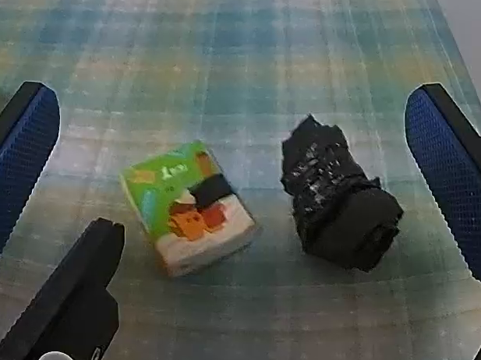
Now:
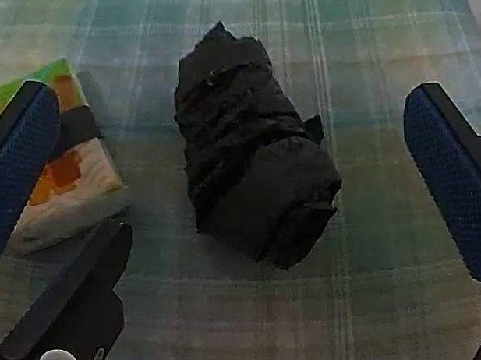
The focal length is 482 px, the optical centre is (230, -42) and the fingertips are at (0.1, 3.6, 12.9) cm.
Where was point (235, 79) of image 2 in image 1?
[327, 153]
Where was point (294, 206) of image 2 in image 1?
[373, 229]
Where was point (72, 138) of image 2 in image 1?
[214, 194]
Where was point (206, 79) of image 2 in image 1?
[306, 154]
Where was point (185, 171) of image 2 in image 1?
[293, 215]
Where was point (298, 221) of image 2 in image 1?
[377, 238]
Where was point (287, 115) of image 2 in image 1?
[361, 176]
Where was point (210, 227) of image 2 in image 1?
[315, 250]
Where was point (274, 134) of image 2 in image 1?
[358, 187]
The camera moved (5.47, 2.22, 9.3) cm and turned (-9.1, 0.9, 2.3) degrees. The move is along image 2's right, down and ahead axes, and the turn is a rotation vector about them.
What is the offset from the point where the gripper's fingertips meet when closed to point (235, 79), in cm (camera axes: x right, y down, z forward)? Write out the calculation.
In image 1: (327, 153)
Lens distortion: too large to triangulate
Estimated depth ≈ 18.5 cm
Right of the camera = (x − centre x) × depth / focal length = (235 − 230) × 18.5 / 482 = 0.2 cm
Down from the camera = (y − centre y) × depth / focal length = (79 − (-42)) × 18.5 / 482 = 4.6 cm
Offset = (right, down, depth) − fingertips = (0.2, 4.6, 18.5) − (0.1, 3.6, 12.9) = (0.1, 1.0, 5.6) cm
Is that point where the fingertips would close? no
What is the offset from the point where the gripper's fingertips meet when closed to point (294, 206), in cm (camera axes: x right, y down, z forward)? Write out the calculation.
In image 1: (373, 229)
Lens distortion: too large to triangulate
Estimated depth ≈ 13.1 cm
Right of the camera ≈ 1.9 cm
Down from the camera ≈ 7.5 cm
Offset = (right, down, depth) − fingertips = (1.9, 7.5, 13.1) − (0.1, 3.6, 12.9) = (1.8, 3.9, 0.2) cm
Is that point where the fingertips would close? no
